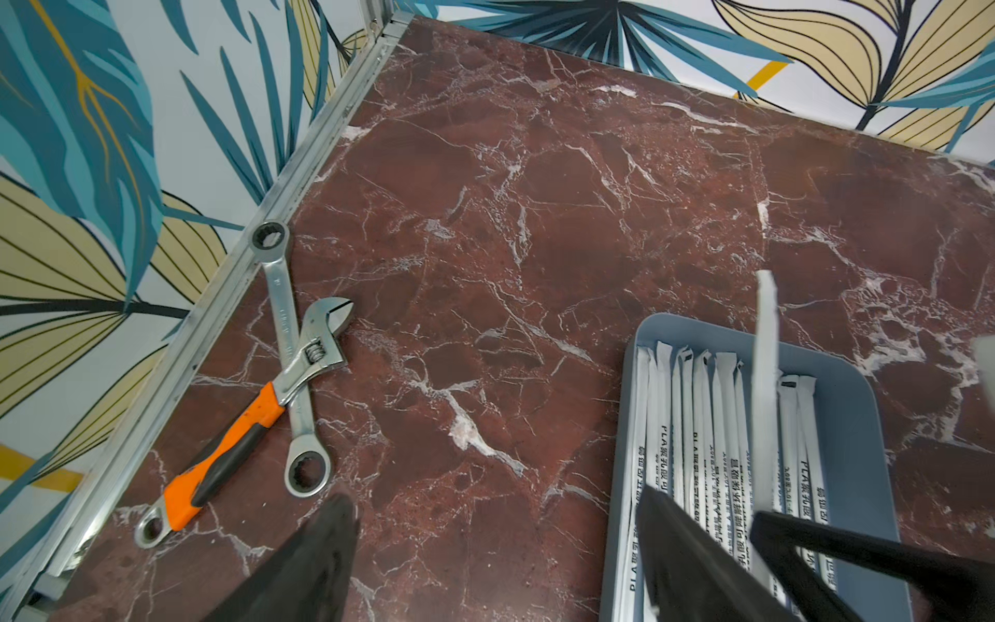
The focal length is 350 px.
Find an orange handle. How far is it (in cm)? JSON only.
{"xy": [226, 452], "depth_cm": 25.1}
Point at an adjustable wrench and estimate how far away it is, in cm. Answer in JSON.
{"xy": [192, 489], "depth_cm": 24.2}
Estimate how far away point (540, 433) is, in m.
0.28
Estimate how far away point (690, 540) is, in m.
0.07
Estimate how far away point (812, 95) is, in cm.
43.8
